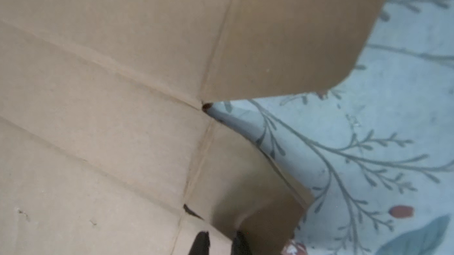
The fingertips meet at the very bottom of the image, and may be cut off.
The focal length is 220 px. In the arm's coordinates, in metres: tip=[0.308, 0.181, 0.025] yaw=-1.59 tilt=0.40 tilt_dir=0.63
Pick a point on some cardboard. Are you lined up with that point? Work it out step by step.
Cardboard: at (85, 34)
Going straight down, the gripper lands at: (221, 232)
Gap right in the image ≈ -0.061 m
Gap up in the image ≈ 0.084 m
Image right, in the arm's axes = (cos(yaw), sin(yaw)) = (cos(-1.59), sin(-1.59)) = (-0.019, -1.000)
Image up, in the arm's axes = (-sin(yaw), cos(yaw)) = (1.000, -0.019)
Move = gap right * image right + gap up * image up = -0.061 * (-0.019, -1.000) + 0.084 * (1.000, -0.019) = (0.085, 0.059) m
Goal = tip + move = (0.308, 0.181) + (0.085, 0.059) = (0.393, 0.240) m
Length of the move = sqrt(0.085^2 + 0.059^2) = 0.103 m
Lined up (within 0.02 m)? 0.103 >= 0.02, so no
